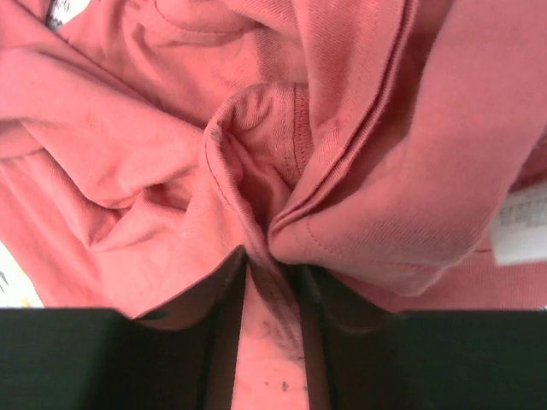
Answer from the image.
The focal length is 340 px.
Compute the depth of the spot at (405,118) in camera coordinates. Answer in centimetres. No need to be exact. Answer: 10 cm
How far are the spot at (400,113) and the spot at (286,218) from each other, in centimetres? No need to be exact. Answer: 5 cm
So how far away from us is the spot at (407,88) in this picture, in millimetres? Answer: 99 mm
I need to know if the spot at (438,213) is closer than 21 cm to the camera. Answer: yes
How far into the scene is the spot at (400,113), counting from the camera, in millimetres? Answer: 102 mm
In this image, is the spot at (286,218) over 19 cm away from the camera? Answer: no
